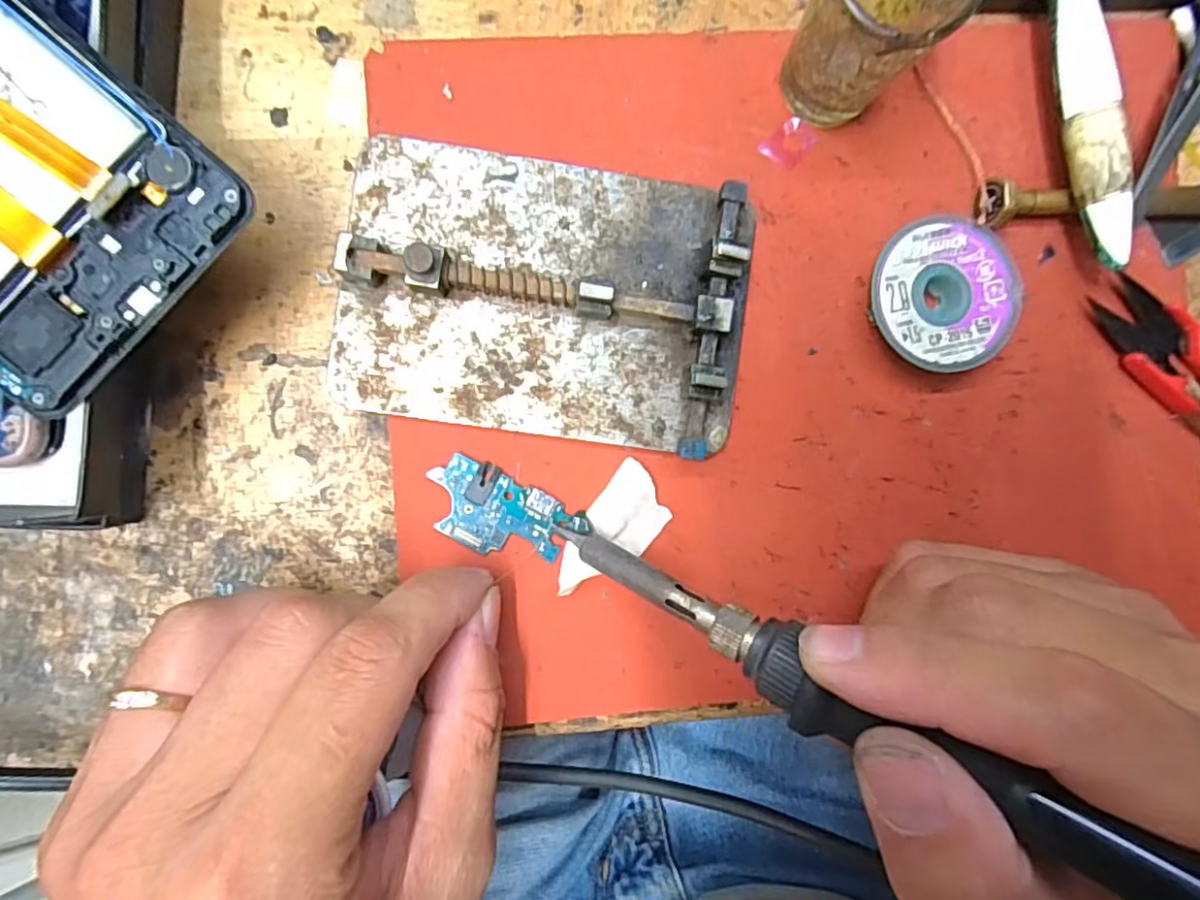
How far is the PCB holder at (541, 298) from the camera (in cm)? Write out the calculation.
Endpoints: (332, 265), (742, 322)
Physical size ≈ 11.9 cm
Apparent size = √((742 − 332)² + (322 − 265)²) = 414 px
Focal length ≈ 620 px
Depth = focal length × physical size / apparent size = 620 × 11.9 / 414 = 17.8 cm
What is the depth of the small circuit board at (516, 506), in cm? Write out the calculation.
Endpoints: (427, 477), (558, 546)
Physical size ≈ 4.4 cm
Apparent size = √((558 − 427)² + (546 − 477)²) = 148 px
Depth = focal length × physical size / apparent size = 620 × 4.4 / 148 = 18.4 cm
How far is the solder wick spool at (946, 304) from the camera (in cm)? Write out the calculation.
Endpoints: (946, 215), (946, 374)
Physical size ≈ 4.8 cm
Apparent size = 374 − 215 = 159 px
Depth = focal length × physical size / apparent size = 620 × 4.8 / 159 = 18.7 cm
